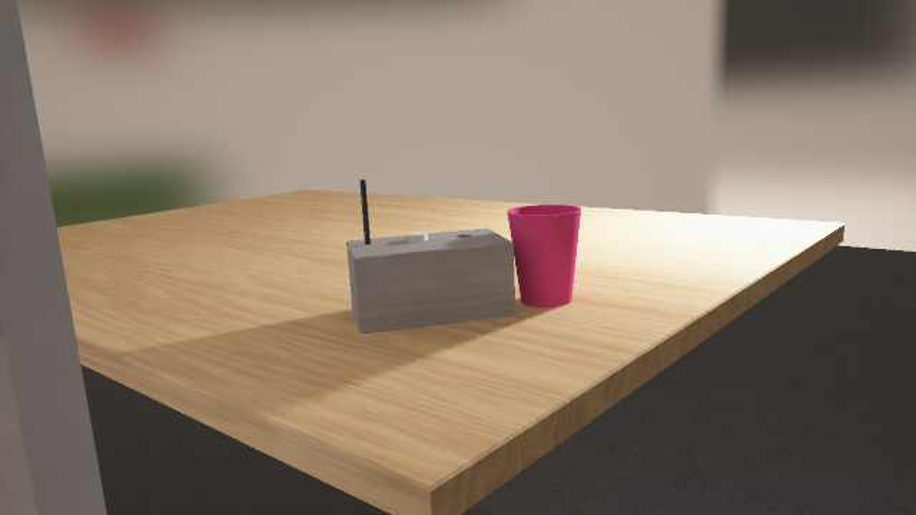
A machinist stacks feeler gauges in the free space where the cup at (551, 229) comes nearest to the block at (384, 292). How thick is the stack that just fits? ~11 mm
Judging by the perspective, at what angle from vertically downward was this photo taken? ~78 deg
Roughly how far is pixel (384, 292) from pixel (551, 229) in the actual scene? ~173 mm
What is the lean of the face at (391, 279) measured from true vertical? ~0 deg
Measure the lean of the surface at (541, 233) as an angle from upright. ~7 deg
